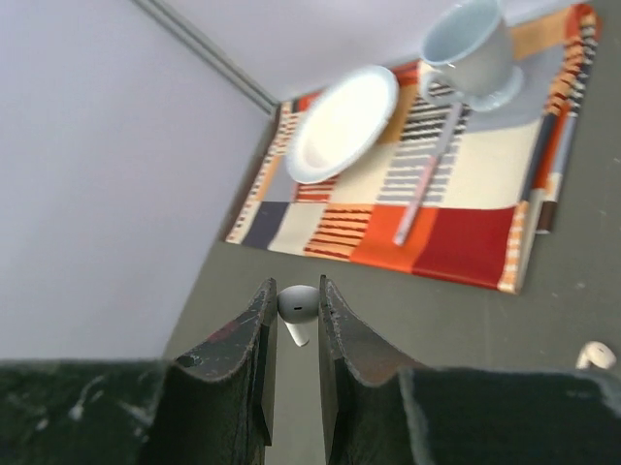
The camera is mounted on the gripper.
From this vantage point, how far off is the spot at pixel [57, 330]? A rough figure will do. Don't use digits.
six hundred forty-six millimetres

Is the spot at pixel [557, 226] less than 200 millimetres out from the lens? (yes/no)
no

Report the depth value at the spot at pixel [237, 132]. A rough figure will do. Don't use digits.
eight hundred forty-eight millimetres

How much farther off is the spot at pixel [348, 205] than the spot at pixel [510, 350]? A rough figure will do. Don't use digits.
two hundred fifteen millimetres

Where along the depth axis is the spot at pixel [197, 369], counting from the camera? A rough figure will do. Don't use digits.
sixty-seven millimetres

The spot at pixel [593, 303] is how far from the camera? A rough figure will do. Don't use digits.
two hundred eighty-seven millimetres

